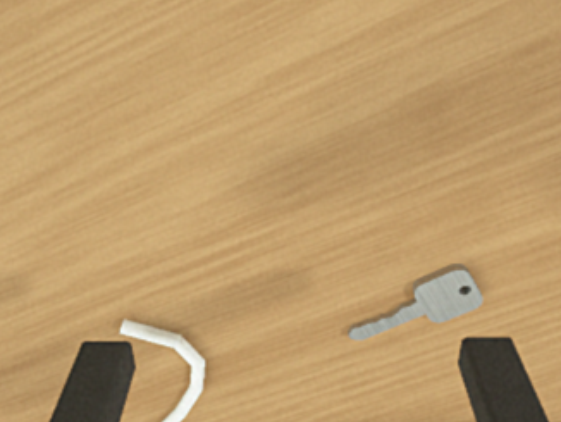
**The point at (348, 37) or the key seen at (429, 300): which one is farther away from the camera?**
key seen at (429, 300)

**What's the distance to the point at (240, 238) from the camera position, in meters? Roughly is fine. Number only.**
0.19

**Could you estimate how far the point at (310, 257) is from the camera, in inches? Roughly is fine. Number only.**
7

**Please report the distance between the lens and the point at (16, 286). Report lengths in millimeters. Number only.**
197

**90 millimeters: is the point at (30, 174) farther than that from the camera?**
Yes

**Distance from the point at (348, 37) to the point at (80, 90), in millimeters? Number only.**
72

